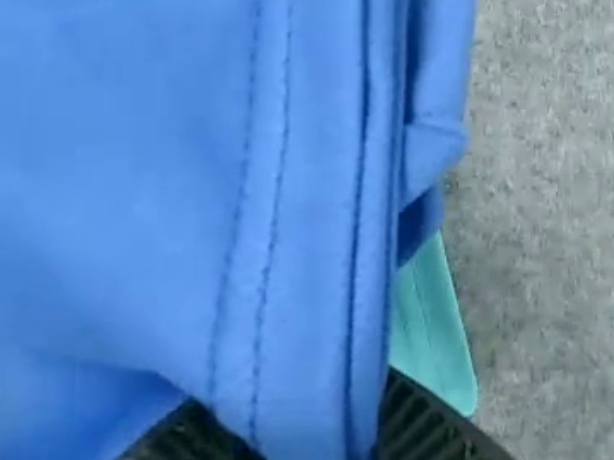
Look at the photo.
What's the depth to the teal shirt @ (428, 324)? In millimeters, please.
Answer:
229 mm
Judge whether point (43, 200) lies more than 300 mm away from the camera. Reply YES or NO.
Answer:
NO
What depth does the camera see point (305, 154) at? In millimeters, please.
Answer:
130 mm
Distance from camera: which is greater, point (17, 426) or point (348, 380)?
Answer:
point (17, 426)
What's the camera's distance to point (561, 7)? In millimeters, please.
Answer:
284 mm
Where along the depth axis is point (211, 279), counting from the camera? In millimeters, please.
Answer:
129 mm
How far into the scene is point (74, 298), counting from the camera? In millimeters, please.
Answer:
140 mm
